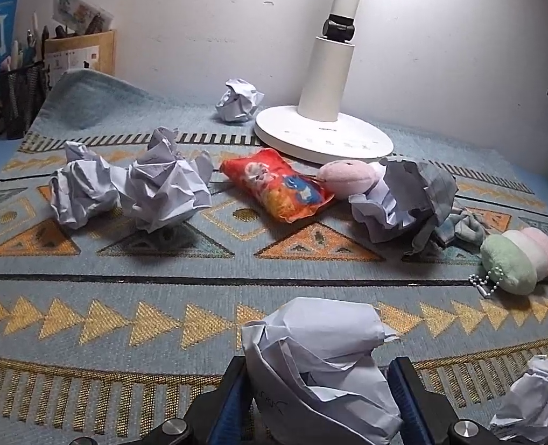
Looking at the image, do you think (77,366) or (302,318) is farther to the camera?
(77,366)

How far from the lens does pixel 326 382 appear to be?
86mm

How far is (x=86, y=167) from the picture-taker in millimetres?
182

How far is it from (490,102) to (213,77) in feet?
1.34

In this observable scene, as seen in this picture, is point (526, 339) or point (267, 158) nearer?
point (526, 339)

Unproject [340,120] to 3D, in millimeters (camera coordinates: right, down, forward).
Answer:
(76, -124, 380)

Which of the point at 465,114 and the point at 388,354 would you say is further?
the point at 465,114

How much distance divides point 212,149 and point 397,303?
216 mm

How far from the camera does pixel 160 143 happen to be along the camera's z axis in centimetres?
18.9

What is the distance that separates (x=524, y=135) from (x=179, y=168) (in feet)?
1.87

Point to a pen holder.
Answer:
(23,92)

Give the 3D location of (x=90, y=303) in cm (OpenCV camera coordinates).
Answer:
(-9.7, 3.7, 15.0)

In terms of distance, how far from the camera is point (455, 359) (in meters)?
0.14

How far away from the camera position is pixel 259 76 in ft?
1.32

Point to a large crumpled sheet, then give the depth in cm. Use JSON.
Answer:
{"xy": [403, 195], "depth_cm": 18.7}

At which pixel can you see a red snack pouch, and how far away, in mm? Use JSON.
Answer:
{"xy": [276, 184], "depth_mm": 217}

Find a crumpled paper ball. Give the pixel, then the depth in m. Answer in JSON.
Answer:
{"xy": [322, 383], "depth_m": 0.086}

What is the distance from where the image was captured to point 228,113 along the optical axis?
35.6 cm

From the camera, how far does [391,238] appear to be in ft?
0.70

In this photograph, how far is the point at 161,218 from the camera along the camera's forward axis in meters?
0.17

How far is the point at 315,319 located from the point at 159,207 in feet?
0.37
